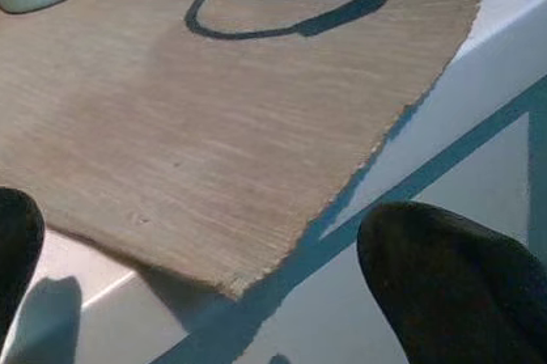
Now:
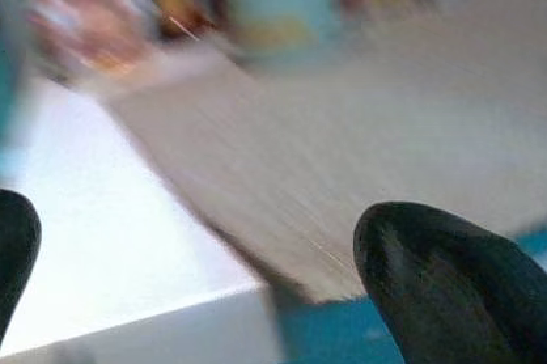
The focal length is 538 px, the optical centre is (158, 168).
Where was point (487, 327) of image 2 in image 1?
on the gripper
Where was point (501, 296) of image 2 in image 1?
on the gripper
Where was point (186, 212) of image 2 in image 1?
out of view
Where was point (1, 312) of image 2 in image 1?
on the gripper
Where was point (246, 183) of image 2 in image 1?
out of view
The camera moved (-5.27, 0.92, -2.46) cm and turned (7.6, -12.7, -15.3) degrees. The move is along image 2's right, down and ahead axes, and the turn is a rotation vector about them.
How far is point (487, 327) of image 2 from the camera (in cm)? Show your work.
Same point in image 1: it moves with the camera, so can't triangulate
Depth ≈ 6.7 cm
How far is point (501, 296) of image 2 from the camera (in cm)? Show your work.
Same point in image 1: it moves with the camera, so can't triangulate
Depth ≈ 6.6 cm
